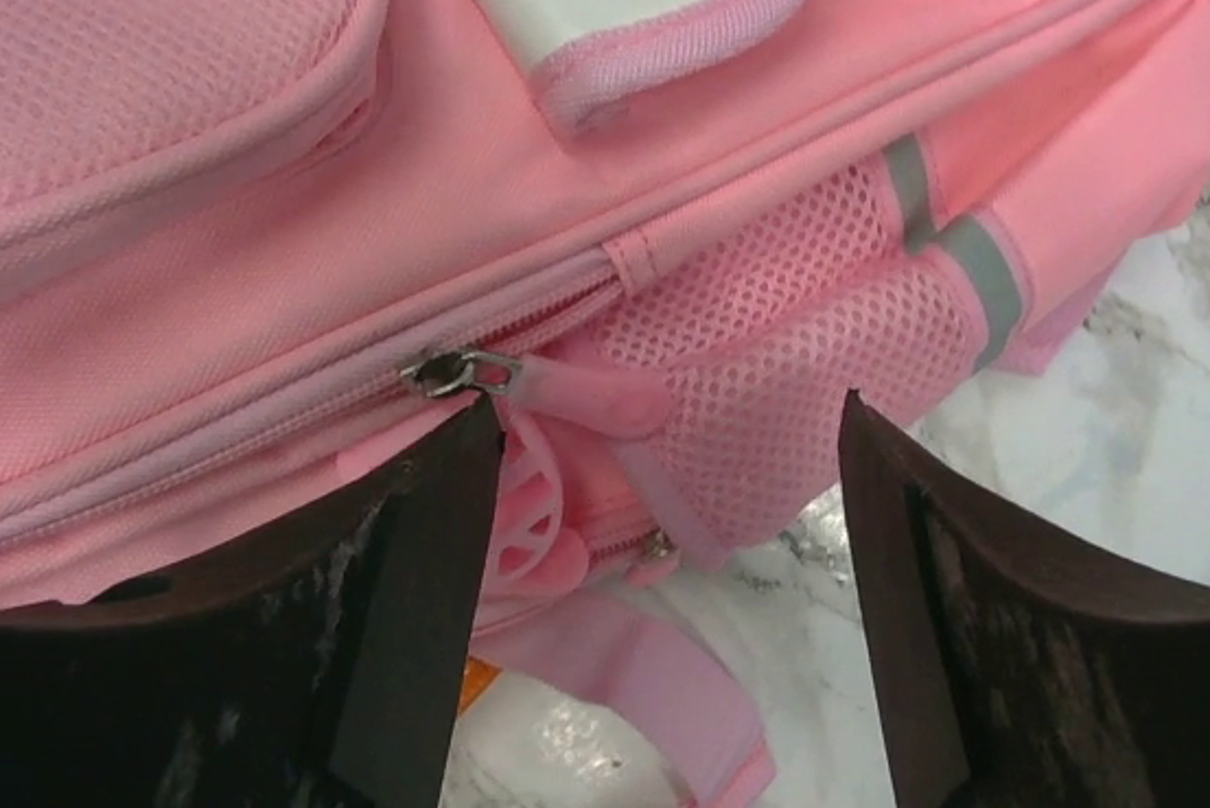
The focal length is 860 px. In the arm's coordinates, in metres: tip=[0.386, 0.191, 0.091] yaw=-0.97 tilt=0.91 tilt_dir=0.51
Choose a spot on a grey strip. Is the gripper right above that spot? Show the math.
Grey strip: at (966, 241)
Spot straight below the gripper: (663, 422)
Offset right in the picture ≈ 0.061 m
Offset up in the picture ≈ 0.034 m
Picture right, in the arm's axes = (cos(yaw), sin(yaw)) = (cos(-0.97), sin(-0.97)) = (0.565, -0.825)
Picture up, in the arm's axes = (-sin(yaw), cos(yaw)) = (0.825, 0.565)
Move = offset right * picture right + offset up * picture up = 0.061 * (0.565, -0.825) + 0.034 * (0.825, 0.565) = (0.063, -0.031) m
Target = tip + move = (0.386, 0.191) + (0.063, -0.031) = (0.449, 0.160) m
Distance to move = sqrt(0.063^2 + (-0.031)^2) = 0.070 m
Lined up (within 0.02 m)? 0.070 >= 0.02, so no
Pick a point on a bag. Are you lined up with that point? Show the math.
Bag: at (648, 123)
Spot straight below the gripper: (663, 422)
Offset right in the picture ≈ -0.002 m
Offset up in the picture ≈ 0.051 m
Picture right, in the arm's axes = (cos(yaw), sin(yaw)) = (cos(-0.97), sin(-0.97)) = (0.565, -0.825)
Picture up, in the arm's axes = (-sin(yaw), cos(yaw)) = (0.825, 0.565)
Move = offset right * picture right + offset up * picture up = -0.002 * (0.565, -0.825) + 0.051 * (0.825, 0.565) = (0.041, 0.030) m
Target = tip + move = (0.386, 0.191) + (0.041, 0.030) = (0.427, 0.221) m
Distance to move = sqrt(0.041^2 + 0.030^2) = 0.051 m
Lined up (within 0.02 m)? 0.051 >= 0.02, so no
